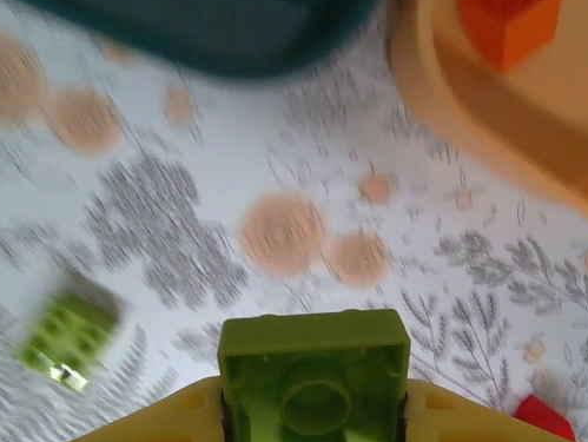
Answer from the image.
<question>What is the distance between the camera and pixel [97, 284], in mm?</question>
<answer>About 222 mm</answer>
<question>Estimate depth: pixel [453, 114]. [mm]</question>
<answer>About 168 mm</answer>
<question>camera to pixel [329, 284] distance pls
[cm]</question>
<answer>About 23.7 cm</answer>
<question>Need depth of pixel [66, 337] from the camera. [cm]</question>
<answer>About 20.3 cm</answer>
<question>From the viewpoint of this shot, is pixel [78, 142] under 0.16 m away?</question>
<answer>No</answer>
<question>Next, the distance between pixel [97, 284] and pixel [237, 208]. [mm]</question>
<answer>About 77 mm</answer>
